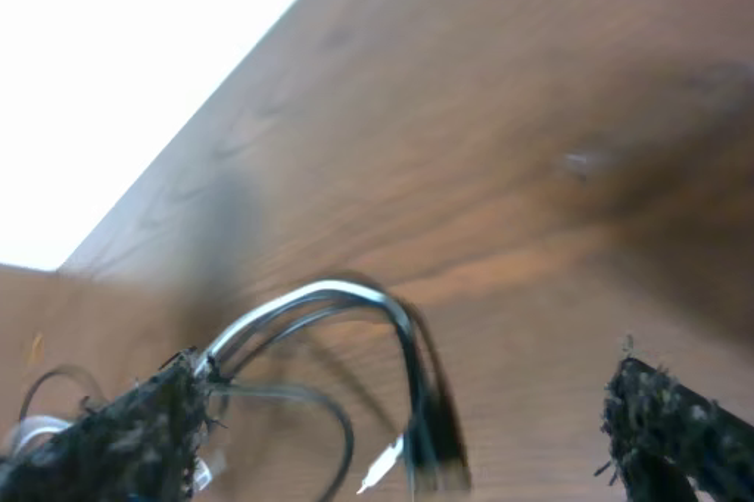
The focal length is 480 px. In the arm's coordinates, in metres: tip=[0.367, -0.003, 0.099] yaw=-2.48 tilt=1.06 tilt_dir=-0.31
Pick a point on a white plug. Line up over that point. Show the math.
White plug: pixel (383, 464)
Going straight down, the gripper lands at: (614, 416)
Gap right in the image ≈ -0.116 m
Gap up in the image ≈ -0.022 m
Image right, in the arm's axes = (cos(yaw), sin(yaw)) = (cos(-2.48), sin(-2.48)) = (-0.789, -0.614)
Image up, in the arm's axes = (-sin(yaw), cos(yaw)) = (0.614, -0.789)
Move = gap right · image right + gap up · image up = -0.116 · (-0.789, -0.614) + (-0.022) · (0.614, -0.789) = (0.078, 0.089) m
Goal = tip + move = (0.367, -0.003) + (0.078, 0.089) = (0.445, 0.086) m
Distance to move = √(0.078² + 0.089²) = 0.118 m
Lined up before moving (within 0.02 m)? 0.118 ≥ 0.02, so no
